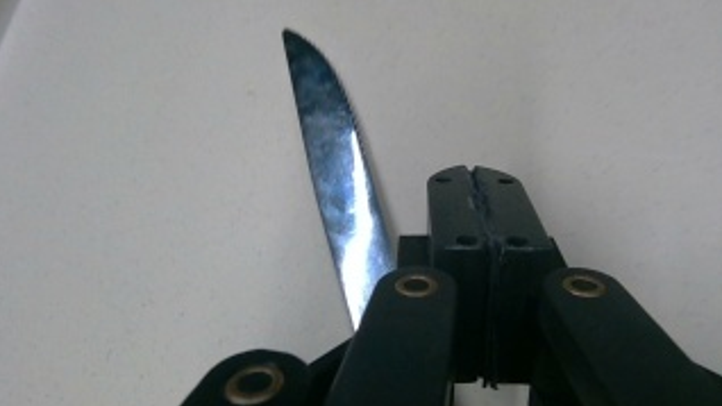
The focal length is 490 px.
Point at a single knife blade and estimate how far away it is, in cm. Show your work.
Position in the image: (339, 184)
Edge pixels: (313, 181), (367, 165)
Size in pixels = sqrt((367 - 313)^2 + (181 - 165)^2) = 56 px
True size ≈ 1.5 cm
Depth = focal length * true size / size in pixels = 490 * 1.5 / 56 = 13.1 cm
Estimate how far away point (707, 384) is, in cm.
5.7
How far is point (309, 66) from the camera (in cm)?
14.3
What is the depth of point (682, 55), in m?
0.119
